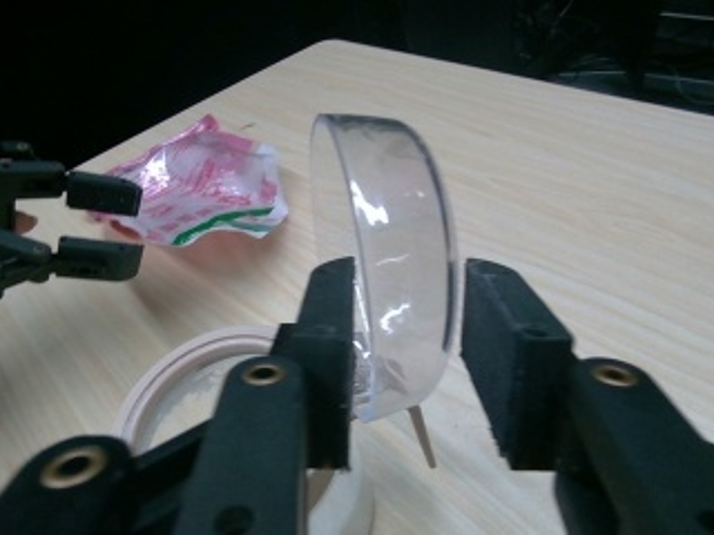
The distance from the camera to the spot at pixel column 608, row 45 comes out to 164.6 centimeters.
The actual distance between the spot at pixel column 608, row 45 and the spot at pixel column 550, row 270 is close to 171.4 centimeters.
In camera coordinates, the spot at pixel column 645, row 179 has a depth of 35.6 centimeters.
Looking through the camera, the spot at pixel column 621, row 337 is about 26.6 centimeters away.
